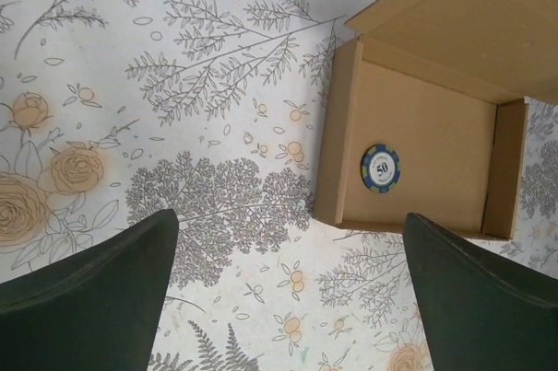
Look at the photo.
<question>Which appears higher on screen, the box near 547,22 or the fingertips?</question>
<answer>The box near 547,22.</answer>
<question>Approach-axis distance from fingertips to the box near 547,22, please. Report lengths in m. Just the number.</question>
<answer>0.137</answer>
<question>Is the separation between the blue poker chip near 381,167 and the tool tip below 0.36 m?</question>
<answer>Yes.</answer>
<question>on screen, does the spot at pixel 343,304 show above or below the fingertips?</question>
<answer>Below.</answer>
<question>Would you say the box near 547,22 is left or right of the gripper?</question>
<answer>right</answer>
